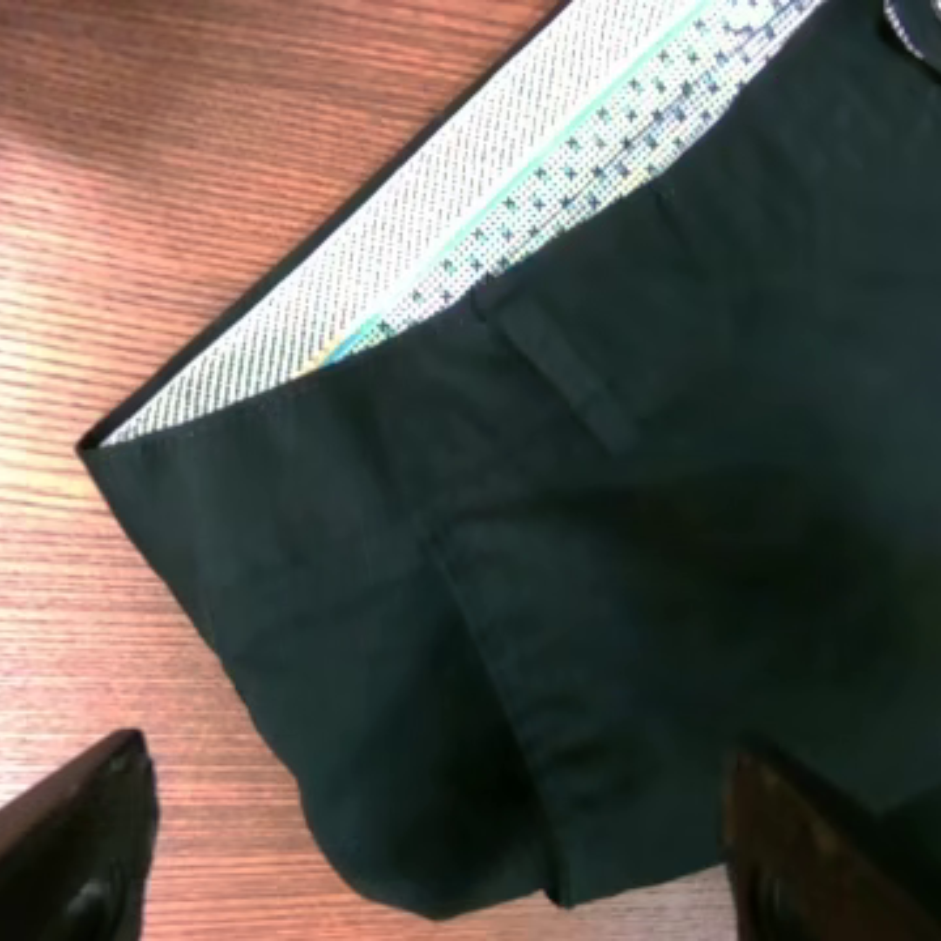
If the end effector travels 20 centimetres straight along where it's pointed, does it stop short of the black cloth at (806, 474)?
no

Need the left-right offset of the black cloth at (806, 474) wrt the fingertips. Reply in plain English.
Roughly 9.9 centimetres to the right.

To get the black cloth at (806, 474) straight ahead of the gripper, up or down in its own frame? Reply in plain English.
The gripper should go down.

